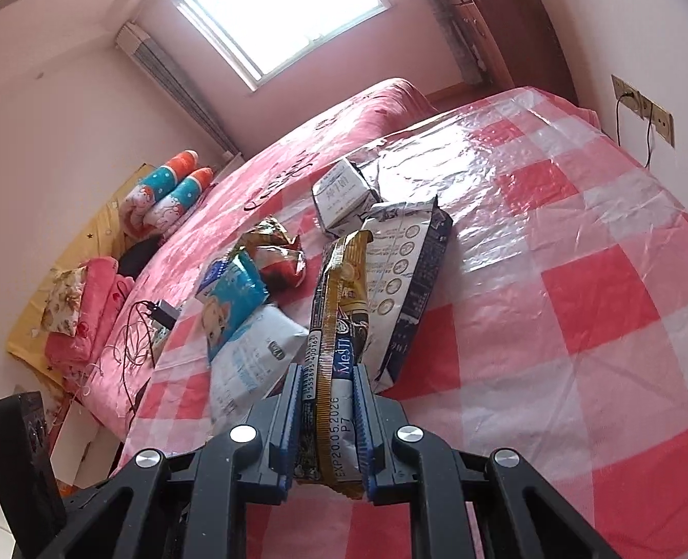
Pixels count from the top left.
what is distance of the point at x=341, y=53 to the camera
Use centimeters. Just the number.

207.5

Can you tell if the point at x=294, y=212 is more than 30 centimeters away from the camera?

Yes

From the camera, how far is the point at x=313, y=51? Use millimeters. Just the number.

2098

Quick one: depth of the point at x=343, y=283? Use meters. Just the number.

0.145

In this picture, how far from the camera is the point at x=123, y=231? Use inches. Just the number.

77.1

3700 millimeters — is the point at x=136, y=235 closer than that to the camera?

Yes

